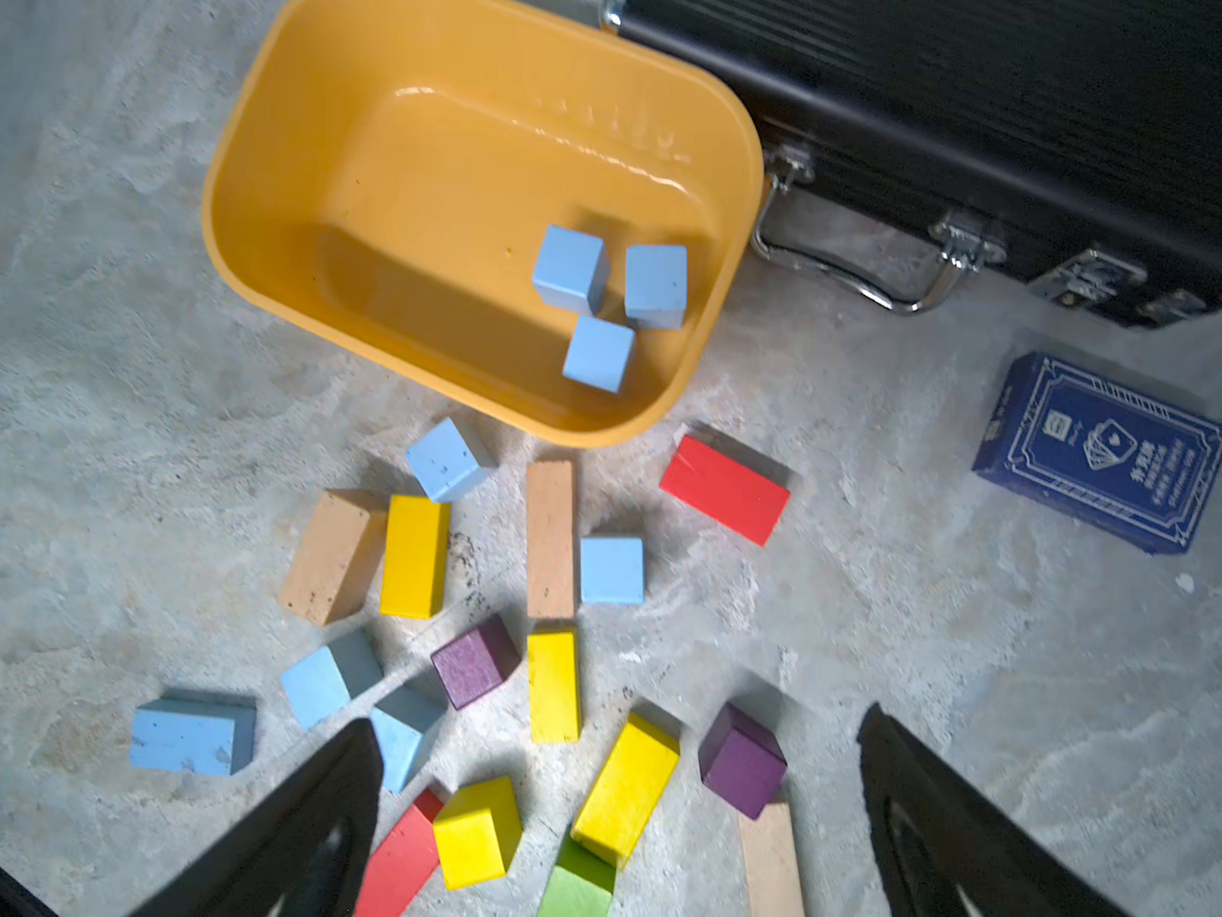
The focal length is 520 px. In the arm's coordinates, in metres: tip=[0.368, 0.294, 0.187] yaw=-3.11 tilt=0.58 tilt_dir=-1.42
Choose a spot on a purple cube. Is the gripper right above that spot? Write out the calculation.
Purple cube: pixel (476, 660)
Spot straight below the gripper: (636, 605)
Gap right in the picture ≈ -0.078 m
Gap up in the picture ≈ -0.027 m
Picture right, in the arm's axes = (cos(yaw), sin(yaw)) = (cos(-3.11), sin(-3.11)) = (-1.000, -0.032)
Picture up, in the arm's axes = (-sin(yaw), cos(yaw)) = (0.032, -1.000)
Move = gap right * picture right + gap up * picture up = -0.078 * (-1.000, -0.032) + (-0.027) * (0.032, -1.000) = (0.077, 0.029) m
New position = tip + move = (0.368, 0.294) + (0.077, 0.029) = (0.445, 0.323) m
Distance to move = sqrt(0.077^2 + 0.029^2) = 0.082 m
Lined up (within 0.02 m)? 0.082 >= 0.02, so no
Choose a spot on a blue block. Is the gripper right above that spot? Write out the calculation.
Blue block: pixel (191, 737)
Spot straight below the gripper: (636, 605)
Gap right in the picture ≈ -0.240 m
Gap up in the picture ≈ -0.072 m
Picture right, in the arm's axes = (cos(yaw), sin(yaw)) = (cos(-3.11), sin(-3.11)) = (-1.000, -0.032)
Picture up, in the arm's axes = (-sin(yaw), cos(yaw)) = (0.032, -1.000)
Move = gap right * picture right + gap up * picture up = -0.240 * (-1.000, -0.032) + (-0.072) * (0.032, -1.000) = (0.238, 0.080) m
New position = tip + move = (0.368, 0.294) + (0.238, 0.080) = (0.606, 0.374) m
Distance to move = sqrt(0.238^2 + 0.080^2) = 0.251 m
Lined up (within 0.02 m)? 0.251 >= 0.02, so no
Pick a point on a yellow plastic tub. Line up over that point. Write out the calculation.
Yellow plastic tub: pixel (430, 128)
Spot straight below the gripper: (636, 605)
Gap right in the picture ≈ -0.120 m
Gap up in the picture ≈ 0.245 m
Picture right, in the arm's axes = (cos(yaw), sin(yaw)) = (cos(-3.11), sin(-3.11)) = (-1.000, -0.032)
Picture up, in the arm's axes = (-sin(yaw), cos(yaw)) = (0.032, -1.000)
Move = gap right * picture right + gap up * picture up = -0.120 * (-1.000, -0.032) + 0.245 * (0.032, -1.000) = (0.128, -0.241) m
New position = tip + move = (0.368, 0.294) + (0.128, -0.241) = (0.496, 0.053) m
Distance to move = sqrt(0.128^2 + (-0.241)^2) = 0.273 m
Already lined up (within 0.02 m)? 0.273 >= 0.02, so no
